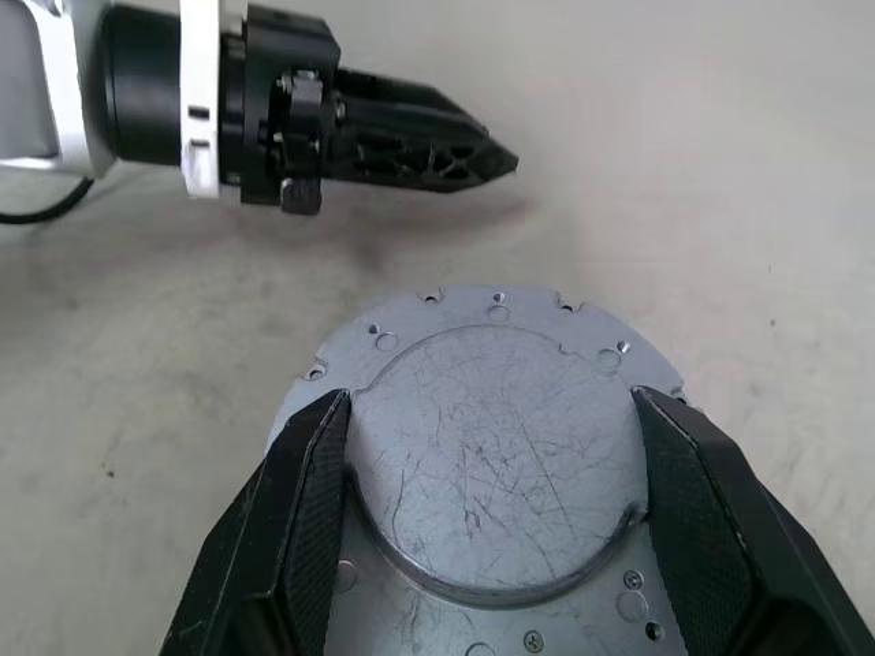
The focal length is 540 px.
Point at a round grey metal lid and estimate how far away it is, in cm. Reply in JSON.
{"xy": [496, 450], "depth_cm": 10.0}
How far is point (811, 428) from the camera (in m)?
0.156
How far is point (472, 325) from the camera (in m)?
0.118
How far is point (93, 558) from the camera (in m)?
0.143
